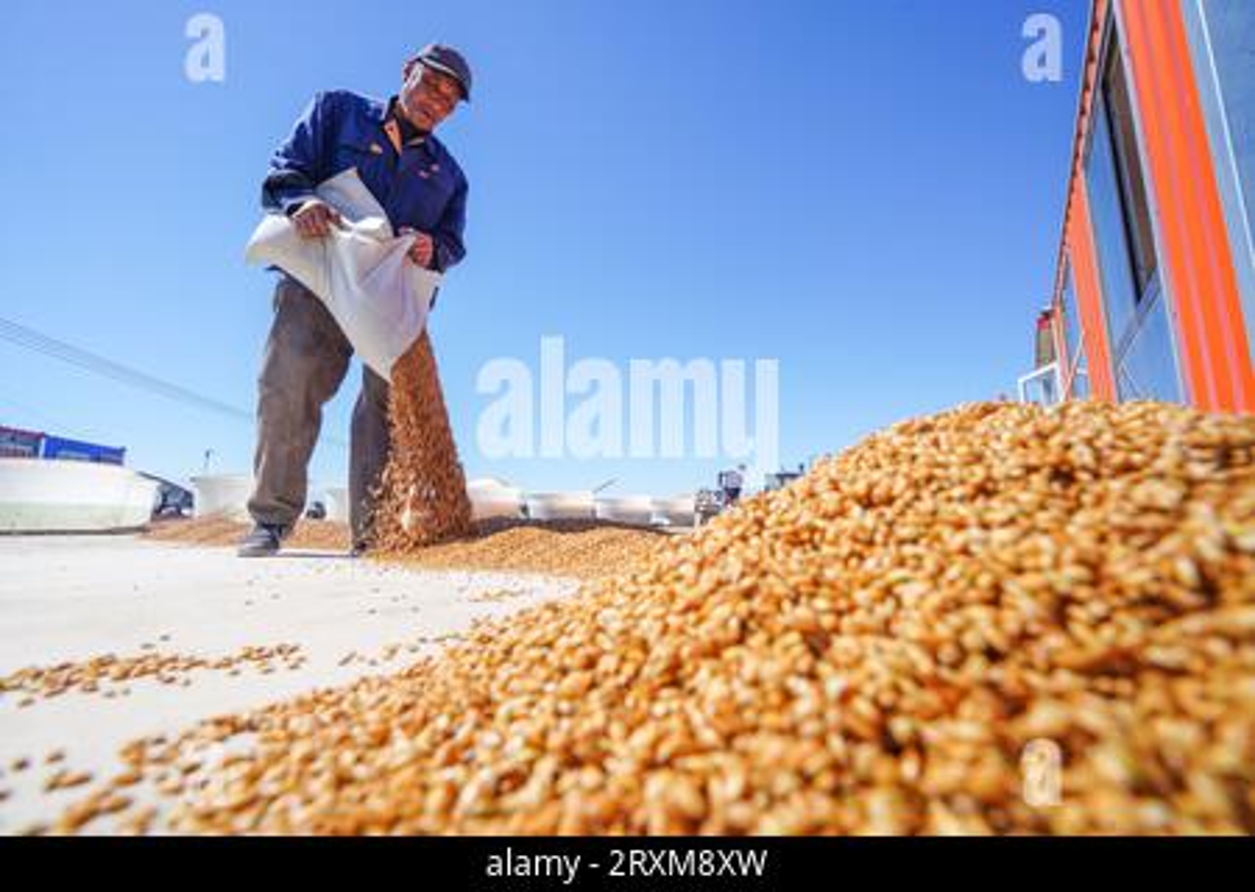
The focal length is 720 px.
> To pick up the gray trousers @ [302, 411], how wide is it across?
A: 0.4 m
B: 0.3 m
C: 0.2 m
A
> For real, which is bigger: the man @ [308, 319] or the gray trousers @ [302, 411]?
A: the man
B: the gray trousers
A
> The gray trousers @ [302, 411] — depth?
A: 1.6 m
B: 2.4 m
B
